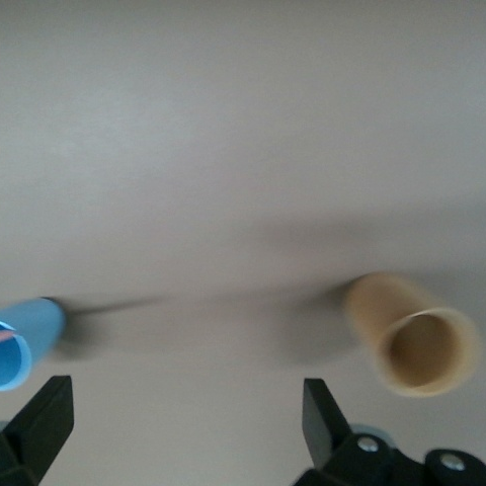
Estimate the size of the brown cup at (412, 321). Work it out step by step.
Real span ≈ 13.1 cm
Edges: (383, 272), (451, 388)
Apparent span = √((451 - 383)² + (388 - 272)²) = 134 px
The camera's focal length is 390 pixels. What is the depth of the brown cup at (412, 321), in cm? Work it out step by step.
Depth = focal length × real span / apparent span = 390 × 13.1 / 134 = 38.1 cm
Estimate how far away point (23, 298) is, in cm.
49.2
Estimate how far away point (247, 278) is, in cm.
46.2
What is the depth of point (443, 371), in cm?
34.5
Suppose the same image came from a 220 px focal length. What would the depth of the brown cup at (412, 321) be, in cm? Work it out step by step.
Depth = focal length × real span / apparent span = 220 × 13.1 / 134 = 21.5 cm
